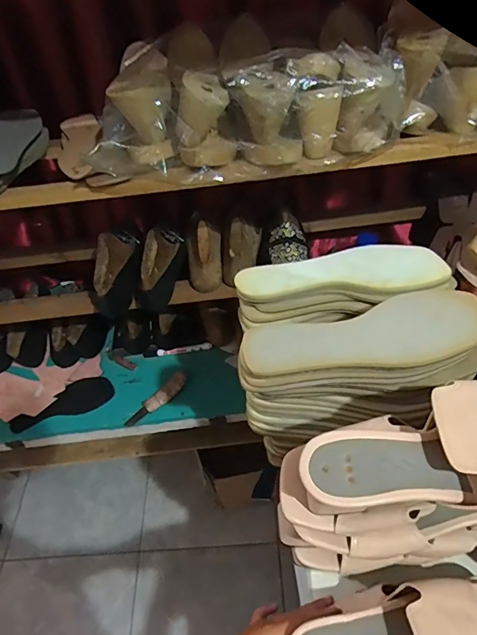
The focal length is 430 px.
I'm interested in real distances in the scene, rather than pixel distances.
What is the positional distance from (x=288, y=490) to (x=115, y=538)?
3.587 ft

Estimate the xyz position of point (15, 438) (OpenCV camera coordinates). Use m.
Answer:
(-0.423, 0.229, 0.805)

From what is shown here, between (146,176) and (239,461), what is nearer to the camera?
(146,176)

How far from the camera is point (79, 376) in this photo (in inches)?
35.02

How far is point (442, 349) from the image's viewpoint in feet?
1.304

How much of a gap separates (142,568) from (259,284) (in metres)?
1.066

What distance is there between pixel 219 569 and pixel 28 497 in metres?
0.639

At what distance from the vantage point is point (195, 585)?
1.160m

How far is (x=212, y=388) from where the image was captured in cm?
83.3

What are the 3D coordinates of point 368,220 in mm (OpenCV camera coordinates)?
(267, -199, 875)

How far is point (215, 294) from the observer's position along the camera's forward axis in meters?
0.767

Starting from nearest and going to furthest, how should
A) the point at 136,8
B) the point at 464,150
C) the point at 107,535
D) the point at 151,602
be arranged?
1. the point at 464,150
2. the point at 136,8
3. the point at 151,602
4. the point at 107,535

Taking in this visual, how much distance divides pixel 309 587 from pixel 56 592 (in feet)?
3.193

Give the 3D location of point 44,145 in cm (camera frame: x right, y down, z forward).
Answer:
(-29.3, -25.9, 64.1)

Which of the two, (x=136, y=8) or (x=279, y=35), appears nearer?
(x=136, y=8)

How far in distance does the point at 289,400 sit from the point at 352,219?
0.527 metres

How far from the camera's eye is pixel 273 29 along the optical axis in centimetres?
74.6

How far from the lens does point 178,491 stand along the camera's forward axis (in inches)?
51.59

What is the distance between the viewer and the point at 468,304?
1.343 ft

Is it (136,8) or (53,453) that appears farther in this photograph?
(53,453)

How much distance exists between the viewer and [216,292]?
766mm

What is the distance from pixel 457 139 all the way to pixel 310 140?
0.201 meters

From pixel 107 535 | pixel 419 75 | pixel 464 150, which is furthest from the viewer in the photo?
pixel 107 535
